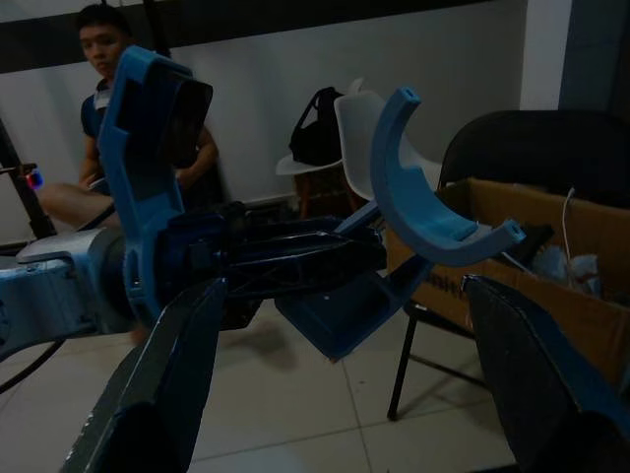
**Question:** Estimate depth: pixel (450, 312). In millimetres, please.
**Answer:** Approx. 746 mm

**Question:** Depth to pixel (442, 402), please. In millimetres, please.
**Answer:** Approx. 970 mm

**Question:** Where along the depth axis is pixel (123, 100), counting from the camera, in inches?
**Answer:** Approx. 6.2 in

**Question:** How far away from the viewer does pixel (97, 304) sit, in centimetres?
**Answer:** Approx. 19.0 cm

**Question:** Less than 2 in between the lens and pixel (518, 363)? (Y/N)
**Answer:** N

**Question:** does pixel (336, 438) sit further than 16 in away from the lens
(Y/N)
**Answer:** Y

